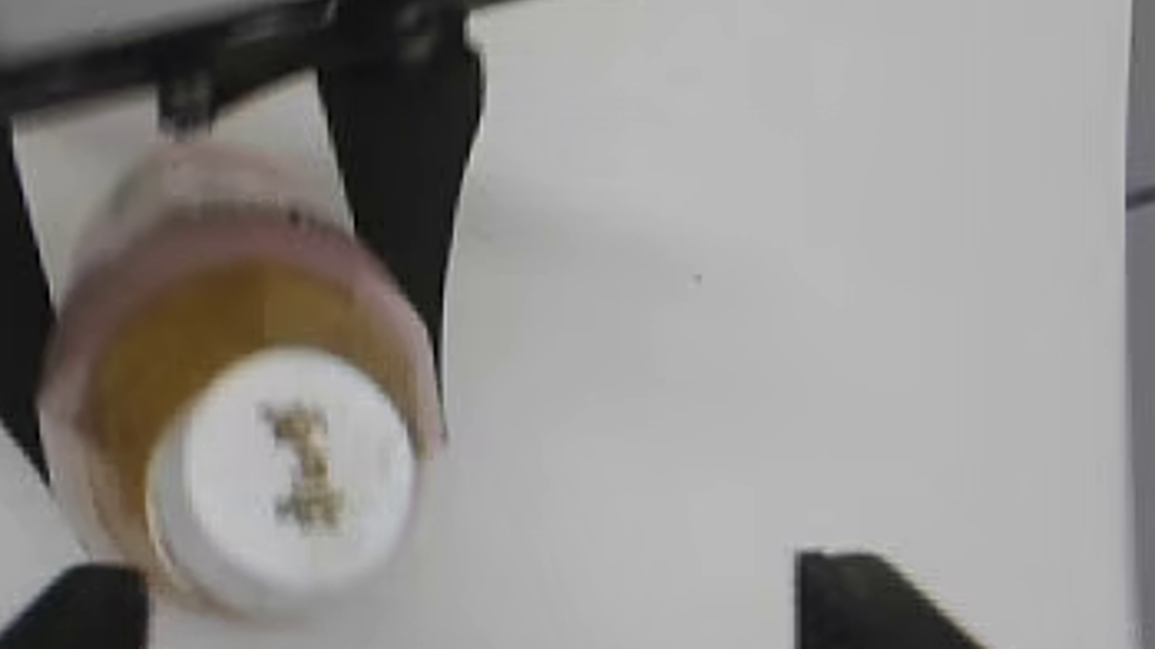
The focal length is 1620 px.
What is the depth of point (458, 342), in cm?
46.1
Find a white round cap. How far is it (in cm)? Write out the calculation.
Position in the image: (286, 471)
Edges: (190, 584), (382, 392)
Span in the image = √((382 − 190)² + (584 − 392)²) = 272 px
Actual span ≈ 3.3 cm
Distance from the camera = focal length × actual span / span in the image = 1620 × 3.3 / 272 = 19.7 cm
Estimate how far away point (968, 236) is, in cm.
56.0
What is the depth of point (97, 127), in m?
0.418
